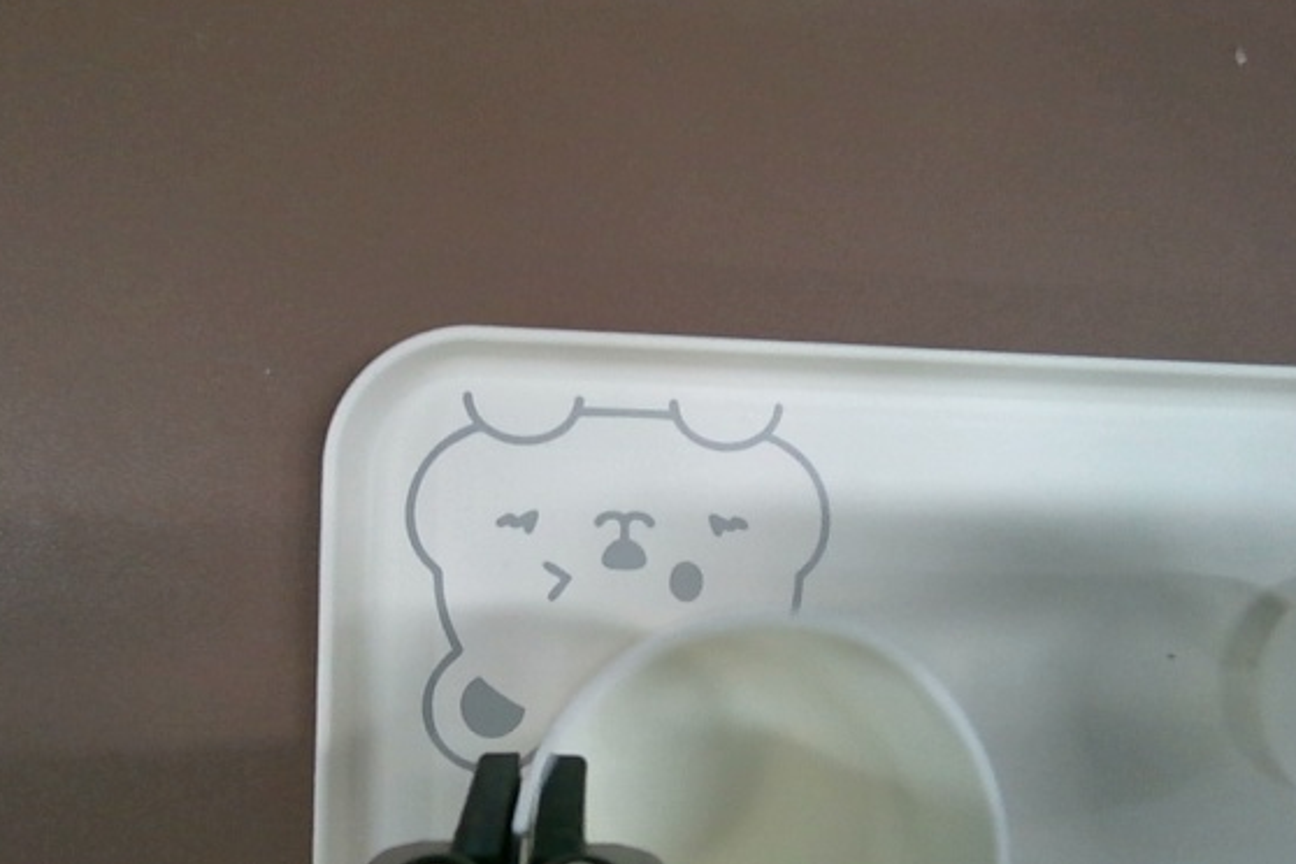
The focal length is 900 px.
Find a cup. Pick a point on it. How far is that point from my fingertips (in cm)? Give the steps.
Where the fingertips would meet: pixel (529, 840), depth ≈ 16.4 cm
Cup: pixel (781, 751), depth ≈ 20.5 cm
Forward = object depth - fingertip depth = 20.5 - 16.4 = 4.1 cm
Right of the fingertips ≈ 5.5 cm
Down from the fingertips ≈ -0.5 cm
Total distance = √(forward² + right² + down²) = √(4.1² + 5.5² + (-0.5)²) = 6.9 cm
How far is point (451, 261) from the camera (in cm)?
21.9
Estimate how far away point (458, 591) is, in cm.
21.3
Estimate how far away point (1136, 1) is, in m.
0.244
